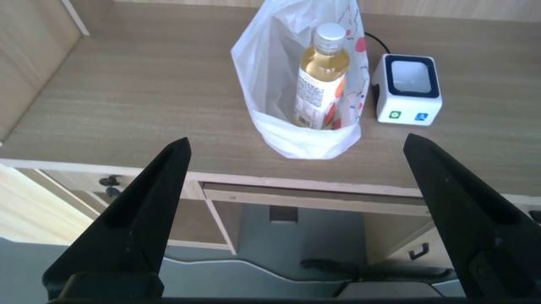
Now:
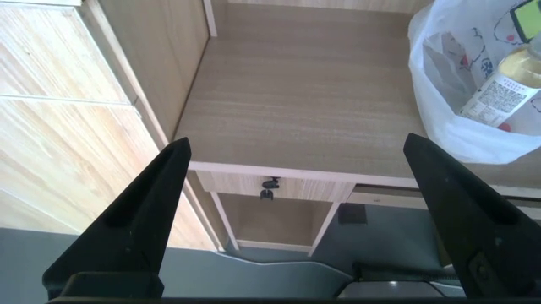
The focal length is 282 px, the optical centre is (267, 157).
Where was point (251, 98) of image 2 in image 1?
[100, 96]
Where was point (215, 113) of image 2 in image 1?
[59, 111]
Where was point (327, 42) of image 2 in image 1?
[199, 40]
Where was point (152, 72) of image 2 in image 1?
out of view
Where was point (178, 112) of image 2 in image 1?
[19, 111]
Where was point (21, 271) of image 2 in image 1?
out of view
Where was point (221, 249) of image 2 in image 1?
hidden
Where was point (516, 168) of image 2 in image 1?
[342, 163]
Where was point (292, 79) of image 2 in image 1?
[148, 77]
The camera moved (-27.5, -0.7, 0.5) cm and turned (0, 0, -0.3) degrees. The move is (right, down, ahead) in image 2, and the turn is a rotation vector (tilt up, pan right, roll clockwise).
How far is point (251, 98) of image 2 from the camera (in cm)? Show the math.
Same point in image 1: (100, 96)
Lens distortion: small
Without the rotation = (100, 96) rotated by (0, 0, 0.3) degrees = (100, 95)
Parallax in x = 100 − 251 = -151 px
Pixels from centre = 100 − 267 = -167 px
Depth = (focal length × move right − pixels from centre × move ahead) ÷ parallax = (282 × (-27.5) − (-167) × 0.5) ÷ (-151) = (-7755 − (-83.5)) ÷ (-151) = -7671.5 ÷ (-151) = 50.8 cm
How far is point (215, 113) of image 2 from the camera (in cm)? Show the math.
Same point in image 1: (59, 111)
Lens distortion: small
Without the rotation = (59, 111) rotated by (0, 0, 0.3) degrees = (59, 110)
Parallax in x = 59 − 215 = -156 px
Pixels from centre = 59 − 267 = -208 px
Depth = (focal length × move right − pixels from centre × move ahead) ÷ parallax = (282 × (-27.5) − (-208) × 0.5) ÷ (-156) = (-7755 − (-104)) ÷ (-156) = -7651 ÷ (-156) = 49.0 cm
